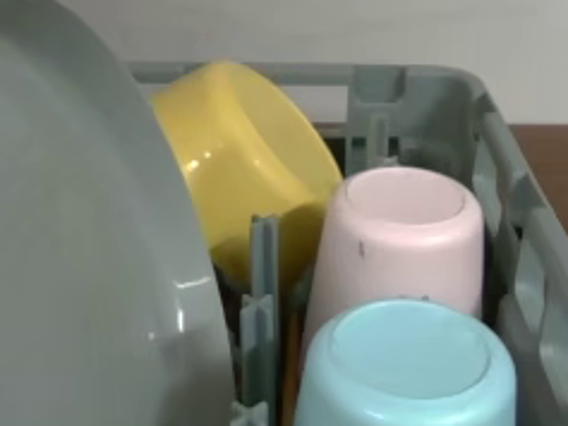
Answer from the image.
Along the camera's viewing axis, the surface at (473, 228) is 0.276 meters out.
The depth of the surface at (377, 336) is 0.218 meters.
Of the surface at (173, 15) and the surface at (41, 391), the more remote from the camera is the surface at (173, 15).
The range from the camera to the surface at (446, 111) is 0.444 meters.
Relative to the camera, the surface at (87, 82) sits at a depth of 0.259 meters.
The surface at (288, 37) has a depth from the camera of 0.597 meters.
